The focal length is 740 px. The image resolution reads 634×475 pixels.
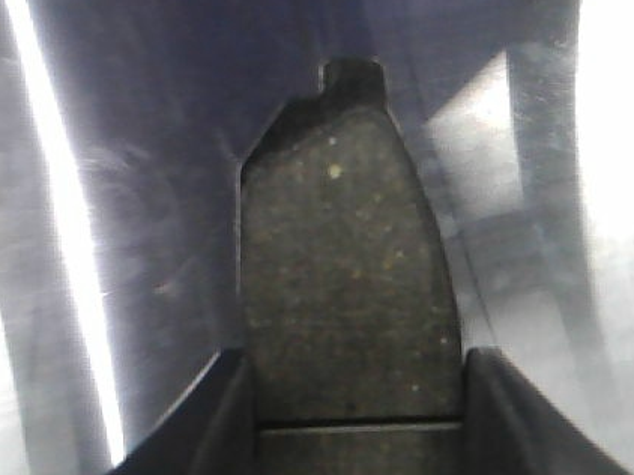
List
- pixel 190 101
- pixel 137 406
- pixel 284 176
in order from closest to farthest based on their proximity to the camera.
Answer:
pixel 284 176 < pixel 137 406 < pixel 190 101

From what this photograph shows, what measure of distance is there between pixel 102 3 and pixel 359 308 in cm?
20.0

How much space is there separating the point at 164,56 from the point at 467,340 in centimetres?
14.6

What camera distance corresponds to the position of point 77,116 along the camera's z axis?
26.2 centimetres

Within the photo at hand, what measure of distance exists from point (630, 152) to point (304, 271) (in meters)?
0.19

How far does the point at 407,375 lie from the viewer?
11.6 centimetres

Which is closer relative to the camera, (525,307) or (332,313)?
(332,313)

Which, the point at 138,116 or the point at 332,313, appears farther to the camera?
the point at 138,116

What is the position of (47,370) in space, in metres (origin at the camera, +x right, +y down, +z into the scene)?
(-0.086, 0.042, 0.246)

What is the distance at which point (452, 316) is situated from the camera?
4.58 inches

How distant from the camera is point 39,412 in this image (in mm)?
244

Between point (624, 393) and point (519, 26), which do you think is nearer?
point (624, 393)

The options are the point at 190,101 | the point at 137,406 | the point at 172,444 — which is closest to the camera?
the point at 172,444

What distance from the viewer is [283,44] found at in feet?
0.89

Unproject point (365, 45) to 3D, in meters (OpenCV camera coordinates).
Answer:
(0.018, -0.071, 0.271)

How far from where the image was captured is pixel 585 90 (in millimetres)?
271

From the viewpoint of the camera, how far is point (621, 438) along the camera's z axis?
0.815 feet

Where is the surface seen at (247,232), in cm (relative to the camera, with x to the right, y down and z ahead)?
(-1.1, -0.1, 11.6)

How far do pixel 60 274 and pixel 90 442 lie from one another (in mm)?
55

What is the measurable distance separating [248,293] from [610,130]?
0.20m

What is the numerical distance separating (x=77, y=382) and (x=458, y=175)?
14.5 cm

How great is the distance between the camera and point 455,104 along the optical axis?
26.8 centimetres

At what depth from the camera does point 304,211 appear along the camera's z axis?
0.379 ft
